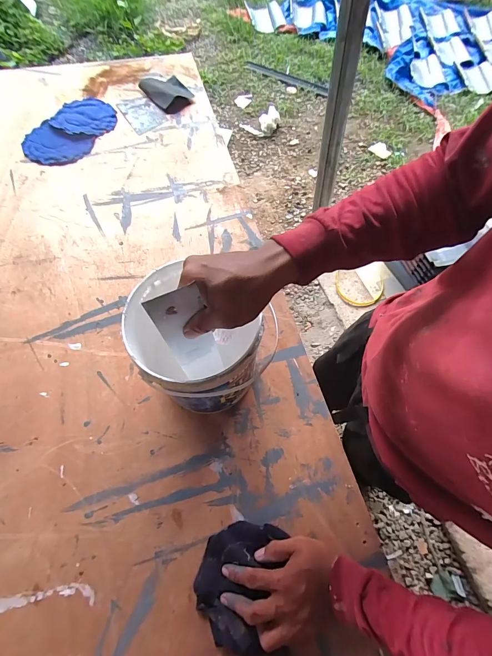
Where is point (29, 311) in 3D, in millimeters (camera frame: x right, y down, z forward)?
(-422, -32, 608)

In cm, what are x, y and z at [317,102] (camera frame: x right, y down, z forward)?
(49.6, -157.0, 216.9)

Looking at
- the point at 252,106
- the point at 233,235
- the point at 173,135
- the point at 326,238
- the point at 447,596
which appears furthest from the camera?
the point at 252,106

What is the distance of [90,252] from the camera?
66.7 cm

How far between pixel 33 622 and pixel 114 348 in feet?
1.280

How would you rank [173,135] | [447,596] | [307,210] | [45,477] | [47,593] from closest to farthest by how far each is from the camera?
[47,593]
[45,477]
[173,135]
[447,596]
[307,210]

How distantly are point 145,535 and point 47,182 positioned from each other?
0.794 meters

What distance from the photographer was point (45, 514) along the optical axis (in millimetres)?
466

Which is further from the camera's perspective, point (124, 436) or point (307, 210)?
point (307, 210)

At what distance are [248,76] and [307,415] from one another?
2.648 meters

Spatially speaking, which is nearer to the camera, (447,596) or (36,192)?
(36,192)

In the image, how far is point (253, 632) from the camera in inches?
15.26

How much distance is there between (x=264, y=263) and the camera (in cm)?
30.0

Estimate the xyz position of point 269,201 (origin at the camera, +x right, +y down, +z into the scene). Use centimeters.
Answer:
(13.3, -71.6, 175.9)

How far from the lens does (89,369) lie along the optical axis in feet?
1.842

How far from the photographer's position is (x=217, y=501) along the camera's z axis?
47.3 cm

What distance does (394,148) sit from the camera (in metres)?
1.926

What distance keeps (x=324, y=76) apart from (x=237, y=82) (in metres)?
0.632

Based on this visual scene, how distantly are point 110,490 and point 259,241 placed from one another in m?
0.537

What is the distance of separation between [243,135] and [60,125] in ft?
4.849

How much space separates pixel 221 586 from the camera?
421 millimetres

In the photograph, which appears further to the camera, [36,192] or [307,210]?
[307,210]

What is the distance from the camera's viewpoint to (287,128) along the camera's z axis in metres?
2.038
